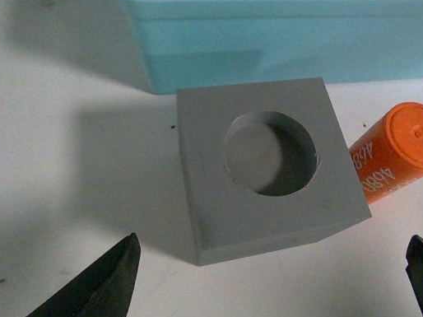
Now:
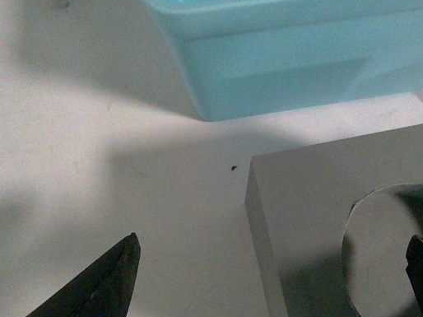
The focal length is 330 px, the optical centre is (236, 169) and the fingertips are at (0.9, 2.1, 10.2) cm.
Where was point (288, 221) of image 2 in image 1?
[195, 125]
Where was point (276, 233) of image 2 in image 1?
[187, 130]
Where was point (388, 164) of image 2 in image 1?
[257, 99]
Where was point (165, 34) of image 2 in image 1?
[128, 17]
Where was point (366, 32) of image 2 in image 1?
[255, 30]
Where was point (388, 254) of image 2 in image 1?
[259, 157]
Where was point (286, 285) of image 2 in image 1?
[191, 159]
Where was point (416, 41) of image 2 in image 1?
[291, 41]
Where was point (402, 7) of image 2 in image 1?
[275, 15]
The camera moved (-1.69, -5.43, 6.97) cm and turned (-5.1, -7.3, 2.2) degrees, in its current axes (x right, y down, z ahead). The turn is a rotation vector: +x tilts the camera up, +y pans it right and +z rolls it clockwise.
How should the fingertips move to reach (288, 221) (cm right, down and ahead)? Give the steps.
Same point in image 1: (195, 125)
Lens distortion: small
Without the rotation = (195, 125) rotated by (5.1, 7.3, -2.2) degrees = (235, 96)
Shift in y = 96 - 221 = -125 px
Pixels from centre = 96 - 169 = -73 px
Depth = (focal length * move down - pixels from centre * move ahead) / shift = (330 * (-5.43) - (-73) * 6.97) / (-125) = (-1791.9 - (-508.81)) / (-125) = -1283.09 / (-125) = 10.3 cm
Right of the camera = (x - centre x) * depth / focal length = (288 - 236) * 10.3 / 330 = 1.6 cm
Down from the camera = (y - centre y) * depth / focal length = (221 - 169) * 10.3 / 330 = 1.6 cm
Offset = (right, down, depth) - fingertips = (1.6, 1.6, 10.3) - (0.9, 2.1, 10.2) = (0.7, -0.5, 0.1) cm
Between the fingers? yes
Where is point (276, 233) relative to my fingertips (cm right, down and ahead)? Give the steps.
Same point in image 1: (187, 130)
Lens distortion: small
Without the rotation = (187, 130) rotated by (5.1, 7.3, -2.2) degrees = (227, 102)
Shift in y = 102 - 233 = -131 px
Pixels from centre = 102 - 169 = -67 px
Depth = (focal length * move down - pixels from centre * move ahead) / shift = (330 * (-5.43) - (-67) * 6.97) / (-131) = (-1791.9 - (-466.99)) / (-131) = -1324.91 / (-131) = 10.1 cm
Right of the camera = (x - centre x) * depth / focal length = (276 - 236) * 10.1 / 330 = 1.2 cm
Down from the camera = (y - centre y) * depth / focal length = (233 - 169) * 10.1 / 330 = 2.0 cm
Offset = (right, down, depth) - fingertips = (1.2, 2.0, 10.1) - (0.9, 2.1, 10.2) = (0.3, -0.1, -0.1) cm
Between the fingers? yes
